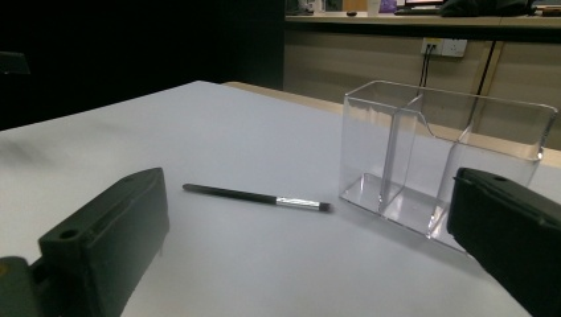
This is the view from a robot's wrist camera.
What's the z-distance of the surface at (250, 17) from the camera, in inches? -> The surface at (250, 17) appears at a camera distance of 54.2 in.
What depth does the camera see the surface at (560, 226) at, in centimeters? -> The surface at (560, 226) has a depth from the camera of 5.6 cm.
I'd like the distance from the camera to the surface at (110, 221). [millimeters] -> The range from the camera to the surface at (110, 221) is 60 mm.
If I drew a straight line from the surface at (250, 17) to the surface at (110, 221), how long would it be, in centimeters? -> The Euclidean distance from the surface at (250, 17) to the surface at (110, 221) measures 148.9 cm.
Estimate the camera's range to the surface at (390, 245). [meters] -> The surface at (390, 245) is at a depth of 0.219 m.
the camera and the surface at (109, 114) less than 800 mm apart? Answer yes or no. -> Yes.
